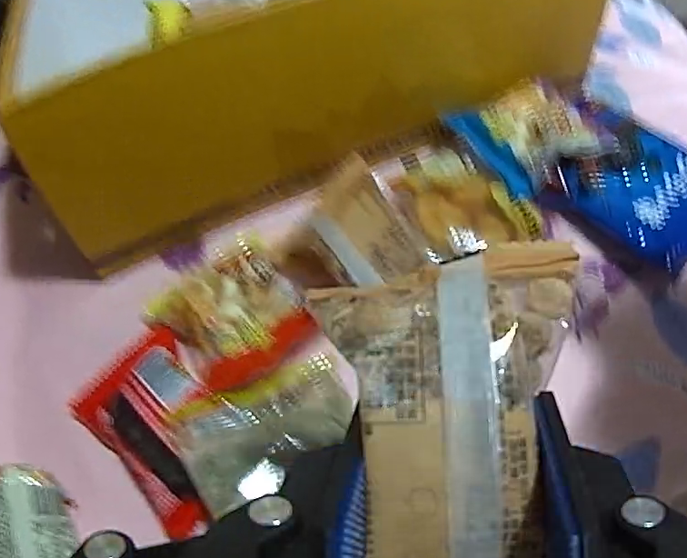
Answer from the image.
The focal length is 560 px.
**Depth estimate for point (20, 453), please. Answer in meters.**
0.239m

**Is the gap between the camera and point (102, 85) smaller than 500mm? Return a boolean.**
true

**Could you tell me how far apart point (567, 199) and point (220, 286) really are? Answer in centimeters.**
18.1cm

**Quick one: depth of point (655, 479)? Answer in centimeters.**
20.4cm

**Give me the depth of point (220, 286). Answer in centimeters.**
25.5cm

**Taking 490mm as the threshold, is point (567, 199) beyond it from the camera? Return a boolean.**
false

